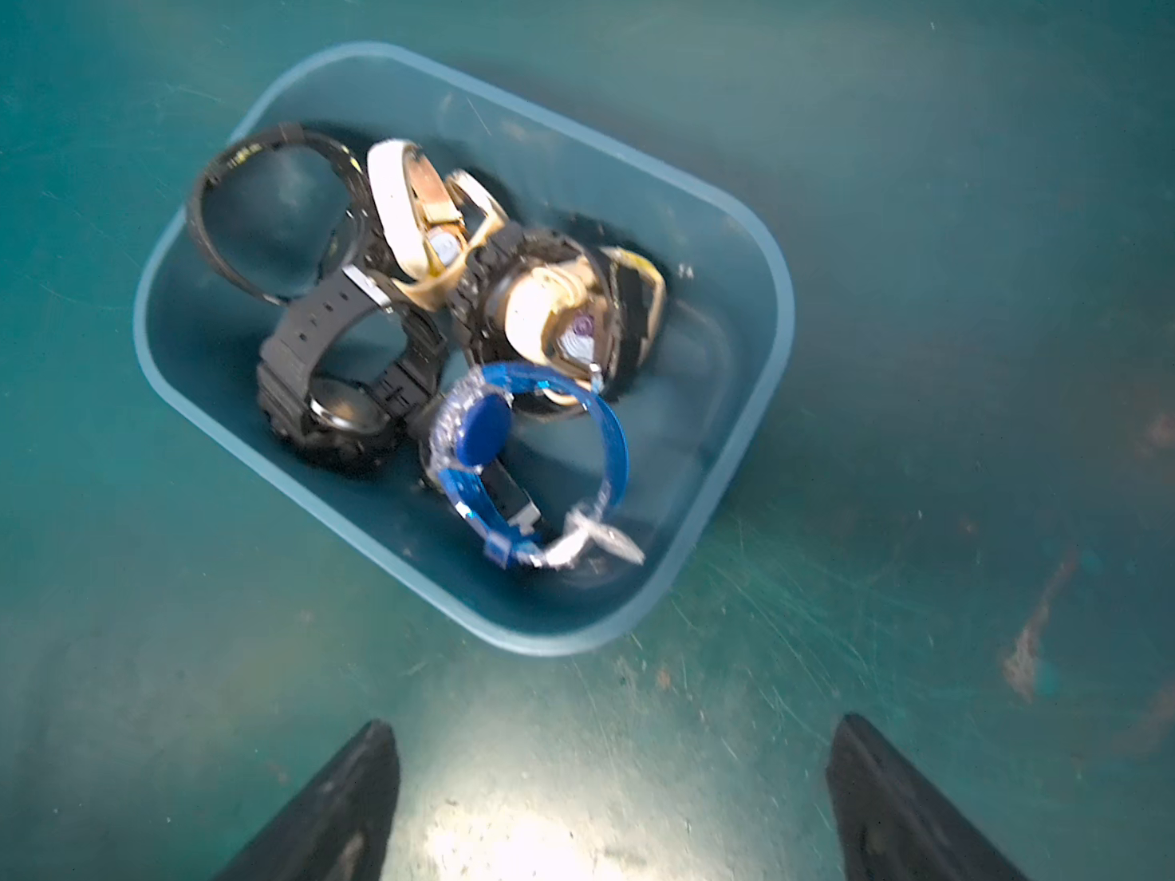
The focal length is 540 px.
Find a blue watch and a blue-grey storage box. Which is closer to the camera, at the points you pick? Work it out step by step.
Blue watch: at (470, 429), depth ≈ 20.7 cm
Blue-grey storage box: at (571, 180), depth ≈ 23.5 cm
Comparison: 20.7 < 23.5
Closer: blue watch
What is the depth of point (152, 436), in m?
0.282
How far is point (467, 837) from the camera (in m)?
0.222
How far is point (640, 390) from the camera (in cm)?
24.8
